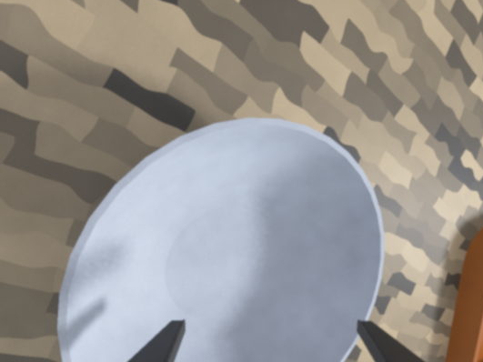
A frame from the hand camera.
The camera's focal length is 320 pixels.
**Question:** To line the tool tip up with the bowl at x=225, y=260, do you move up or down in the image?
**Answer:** up

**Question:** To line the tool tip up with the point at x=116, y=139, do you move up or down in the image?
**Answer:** up

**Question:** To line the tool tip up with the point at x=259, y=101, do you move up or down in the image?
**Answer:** up

